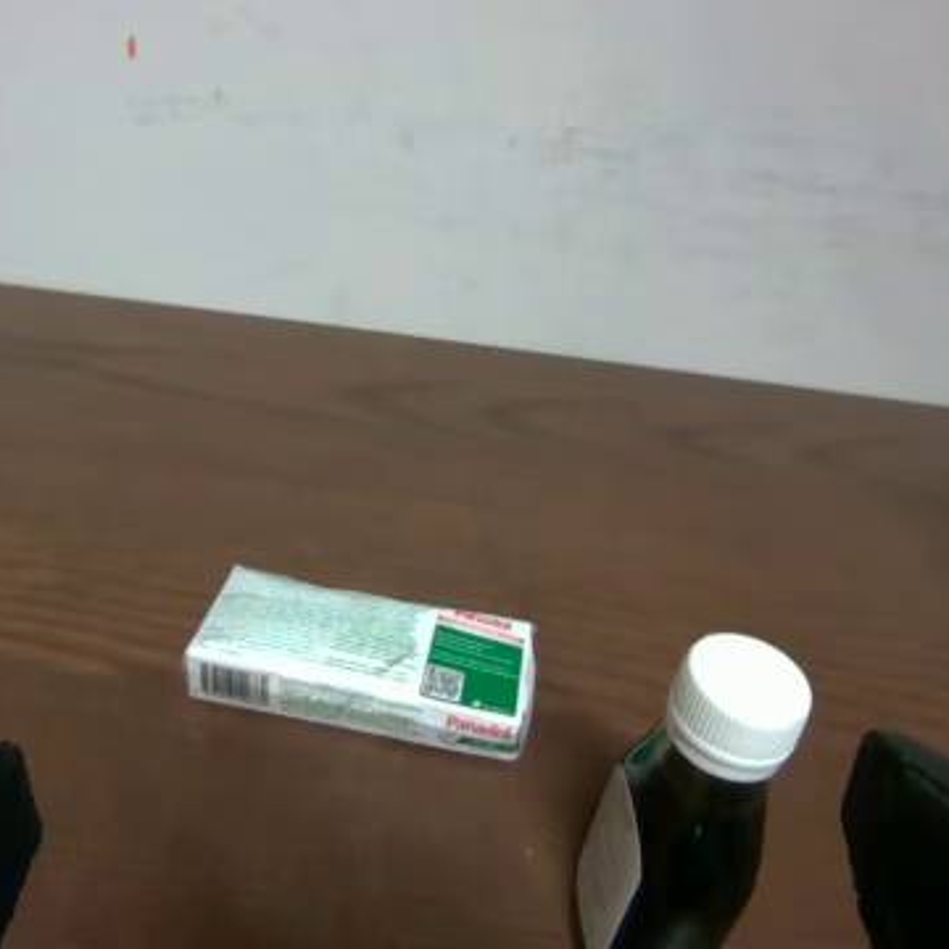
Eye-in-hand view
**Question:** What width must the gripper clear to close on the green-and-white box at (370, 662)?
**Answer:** 4.8 cm

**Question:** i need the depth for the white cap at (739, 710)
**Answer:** 19.2 cm

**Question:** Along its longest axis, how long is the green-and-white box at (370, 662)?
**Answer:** 12.1 cm

